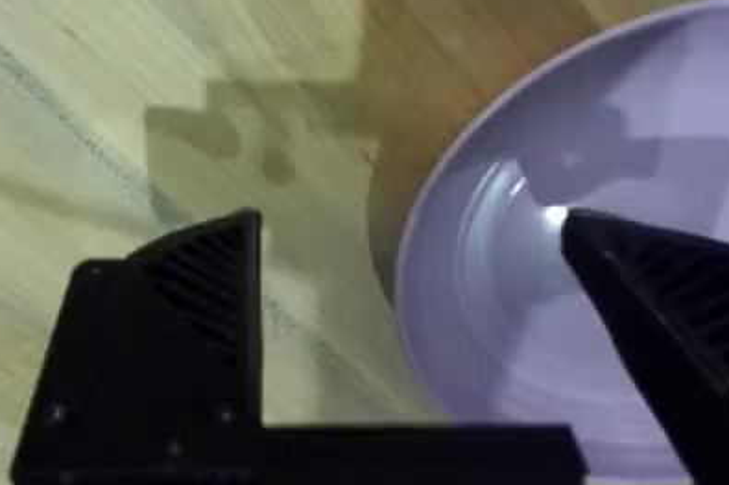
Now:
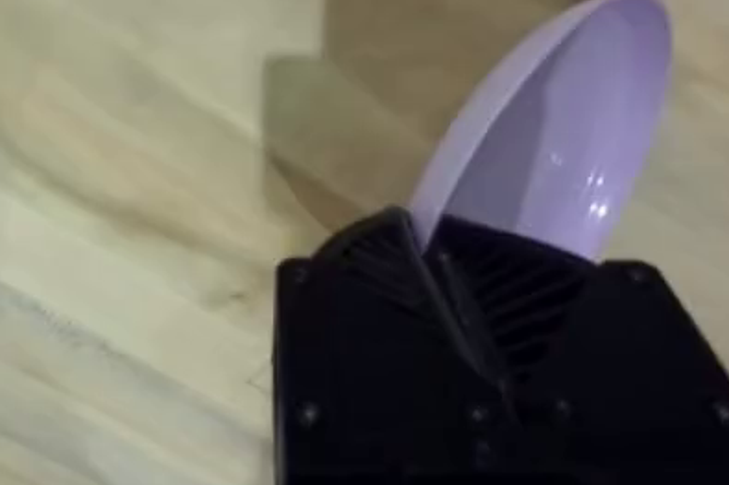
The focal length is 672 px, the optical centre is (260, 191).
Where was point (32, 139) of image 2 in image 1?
out of view
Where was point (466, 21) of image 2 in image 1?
out of view
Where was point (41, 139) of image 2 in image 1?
out of view
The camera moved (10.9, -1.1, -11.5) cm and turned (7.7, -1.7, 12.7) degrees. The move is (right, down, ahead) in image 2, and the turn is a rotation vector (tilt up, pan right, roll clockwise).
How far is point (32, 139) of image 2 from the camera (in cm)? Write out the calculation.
Same point in image 1: out of view, so can't triangulate
Estimated depth ≈ 32.7 cm
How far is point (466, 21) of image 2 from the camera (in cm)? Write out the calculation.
Same point in image 1: out of view, so can't triangulate
Estimated depth ≈ 30.4 cm
